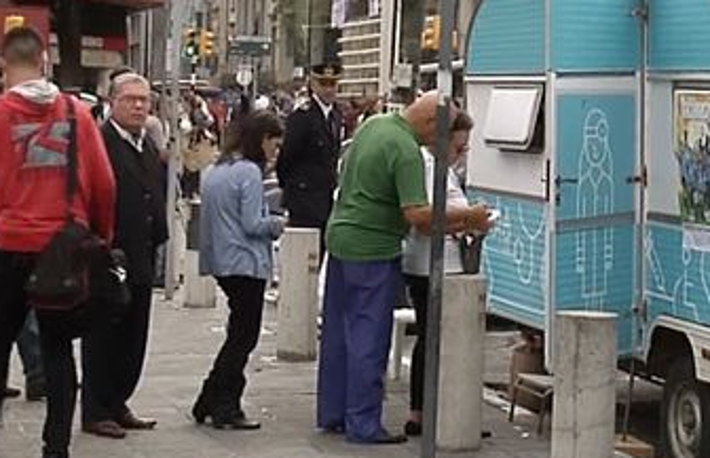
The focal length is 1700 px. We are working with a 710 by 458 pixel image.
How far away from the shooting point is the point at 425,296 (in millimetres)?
9233

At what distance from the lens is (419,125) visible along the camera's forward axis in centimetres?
871

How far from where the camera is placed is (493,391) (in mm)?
11720

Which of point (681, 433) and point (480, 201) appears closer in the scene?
point (681, 433)

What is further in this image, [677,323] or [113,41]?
[113,41]

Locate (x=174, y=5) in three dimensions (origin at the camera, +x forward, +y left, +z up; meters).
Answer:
(15.05, 1.58, 1.97)

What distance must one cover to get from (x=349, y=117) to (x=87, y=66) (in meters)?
38.1

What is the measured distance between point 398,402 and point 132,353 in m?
2.03

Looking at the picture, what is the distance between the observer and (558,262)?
894cm

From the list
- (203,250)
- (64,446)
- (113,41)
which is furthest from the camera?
(113,41)

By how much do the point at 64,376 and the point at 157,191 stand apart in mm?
1723

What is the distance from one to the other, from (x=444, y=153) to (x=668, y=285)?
1477 millimetres

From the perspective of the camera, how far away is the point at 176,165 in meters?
14.9

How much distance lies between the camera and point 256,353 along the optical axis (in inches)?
492

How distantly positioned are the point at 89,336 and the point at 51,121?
167 centimetres

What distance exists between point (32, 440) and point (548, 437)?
280 centimetres

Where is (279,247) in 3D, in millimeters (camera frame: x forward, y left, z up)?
(13368, 584, -148)

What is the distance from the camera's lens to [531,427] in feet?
32.4

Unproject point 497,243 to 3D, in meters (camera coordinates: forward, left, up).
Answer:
(10.57, -0.89, -0.09)

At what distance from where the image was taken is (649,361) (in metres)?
9.06

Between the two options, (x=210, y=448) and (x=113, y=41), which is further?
(x=113, y=41)

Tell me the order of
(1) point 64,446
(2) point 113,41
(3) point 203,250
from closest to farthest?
(1) point 64,446, (3) point 203,250, (2) point 113,41

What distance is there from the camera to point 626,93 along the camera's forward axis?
891cm
